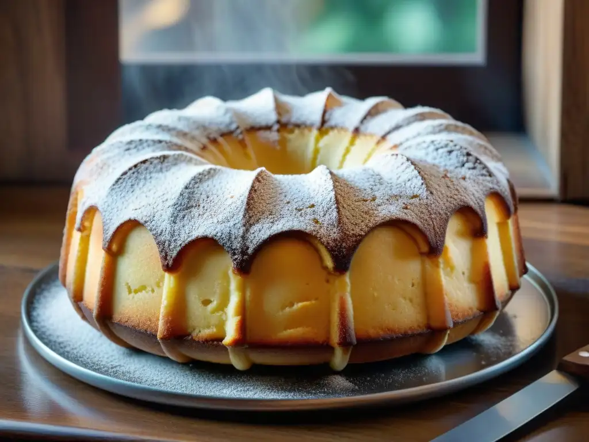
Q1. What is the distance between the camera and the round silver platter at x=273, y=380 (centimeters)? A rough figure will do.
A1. Approximately 66 centimeters.

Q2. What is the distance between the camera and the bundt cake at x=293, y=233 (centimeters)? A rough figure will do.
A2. Approximately 64 centimeters.

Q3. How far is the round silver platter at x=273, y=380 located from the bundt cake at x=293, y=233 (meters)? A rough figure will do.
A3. I'd say 0.08 meters.

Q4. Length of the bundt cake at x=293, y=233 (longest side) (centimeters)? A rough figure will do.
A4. About 25 centimeters.

